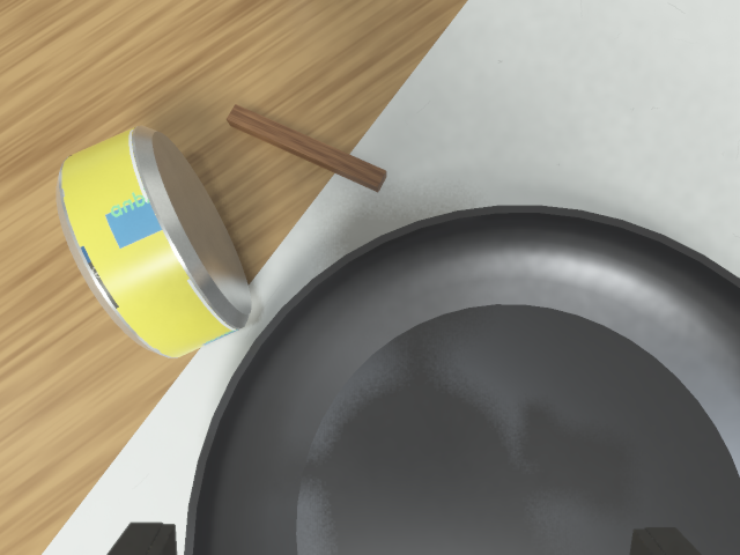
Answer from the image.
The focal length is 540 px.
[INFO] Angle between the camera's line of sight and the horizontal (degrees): 76 degrees
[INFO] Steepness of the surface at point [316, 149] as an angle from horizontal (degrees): 0 degrees
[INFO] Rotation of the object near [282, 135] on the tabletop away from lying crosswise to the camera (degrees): 27 degrees
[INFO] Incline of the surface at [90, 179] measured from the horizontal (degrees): 15 degrees
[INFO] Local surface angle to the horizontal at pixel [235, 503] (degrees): 33 degrees
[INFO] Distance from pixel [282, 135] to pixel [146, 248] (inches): 4.3 in
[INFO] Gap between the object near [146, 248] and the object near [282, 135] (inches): 1.5 in
